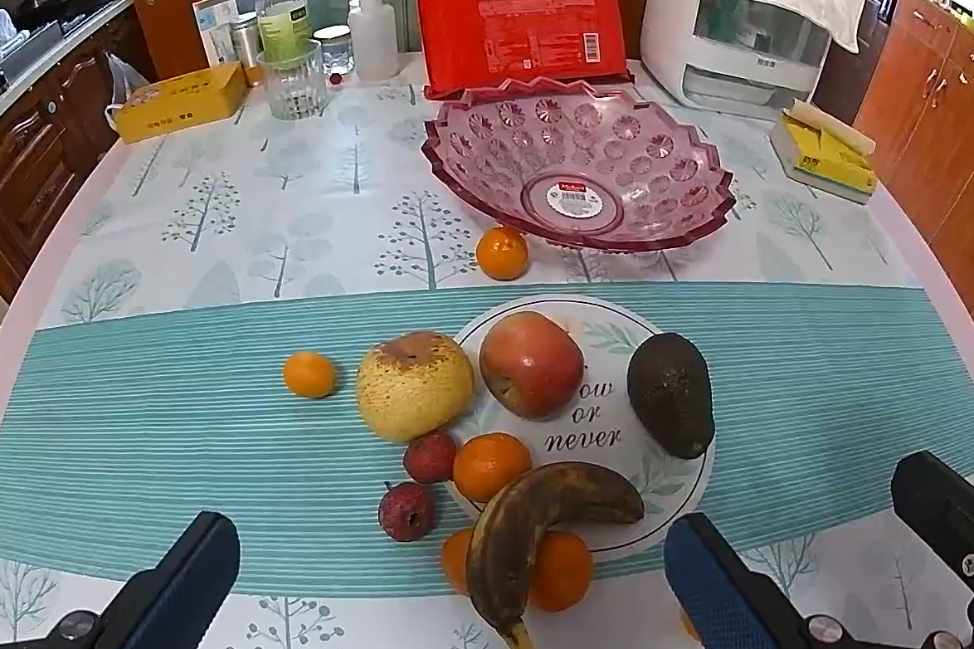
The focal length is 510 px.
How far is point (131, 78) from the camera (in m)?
1.431
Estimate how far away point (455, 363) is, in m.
0.294
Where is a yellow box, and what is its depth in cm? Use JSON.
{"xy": [211, 93], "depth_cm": 55.3}
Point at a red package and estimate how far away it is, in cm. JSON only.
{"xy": [524, 26], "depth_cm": 51.5}
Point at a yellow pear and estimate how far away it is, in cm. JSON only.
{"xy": [414, 382], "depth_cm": 28.2}
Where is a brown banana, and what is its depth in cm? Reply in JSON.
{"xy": [552, 494], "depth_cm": 25.8}
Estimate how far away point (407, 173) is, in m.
0.488
